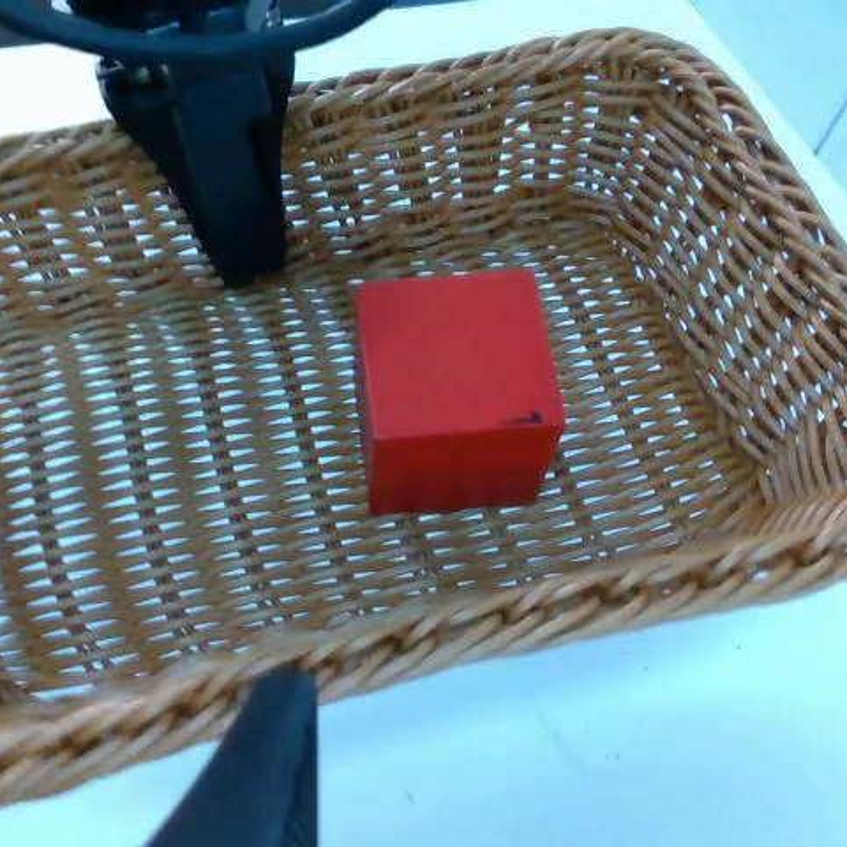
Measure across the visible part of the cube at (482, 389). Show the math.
Actual size ≈ 5.5 cm
Endpoints: (362, 400), (558, 383)
Apparent size = √((558 - 362)² + (400 - 383)²) = 197 px
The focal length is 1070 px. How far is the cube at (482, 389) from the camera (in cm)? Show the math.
Depth = focal length · actual size / apparent size = 1070 · 5.5 / 197 = 29.9 cm
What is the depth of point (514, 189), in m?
0.386
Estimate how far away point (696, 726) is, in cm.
52.1
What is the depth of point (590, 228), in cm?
39.7
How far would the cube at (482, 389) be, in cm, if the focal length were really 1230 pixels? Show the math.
Depth = focal length · actual size / apparent size = 1230 · 5.5 / 197 = 34.3 cm
